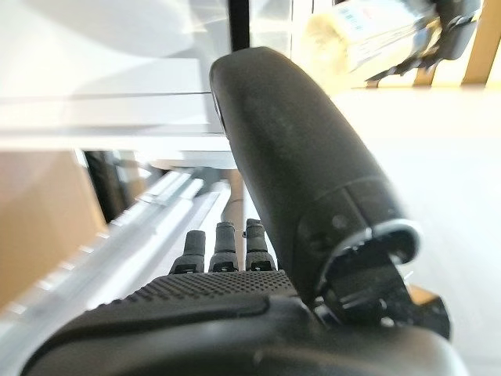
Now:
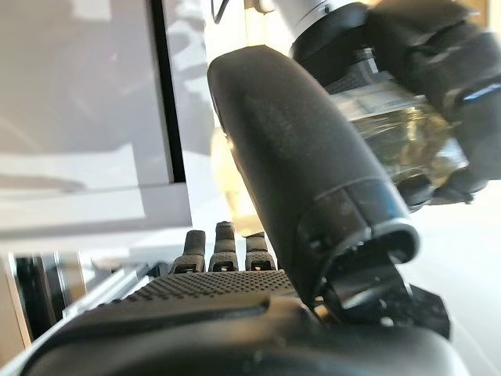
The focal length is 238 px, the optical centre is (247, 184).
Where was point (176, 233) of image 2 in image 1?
hidden
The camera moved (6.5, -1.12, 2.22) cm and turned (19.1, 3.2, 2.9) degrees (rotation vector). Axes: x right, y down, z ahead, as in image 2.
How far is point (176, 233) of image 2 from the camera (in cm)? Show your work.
Same point in image 1: hidden, so can't triangulate
Estimated depth ≈ 30.7 cm
